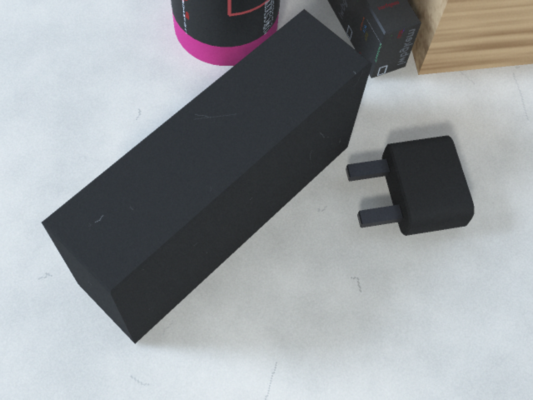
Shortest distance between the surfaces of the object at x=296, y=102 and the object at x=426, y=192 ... 0.8 cm
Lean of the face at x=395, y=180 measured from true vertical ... 2°
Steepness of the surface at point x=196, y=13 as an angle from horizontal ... 90°
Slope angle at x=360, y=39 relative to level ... 90°
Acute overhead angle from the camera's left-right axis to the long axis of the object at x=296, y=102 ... 46°
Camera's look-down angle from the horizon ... 65°
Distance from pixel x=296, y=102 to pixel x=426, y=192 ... 7.6 cm
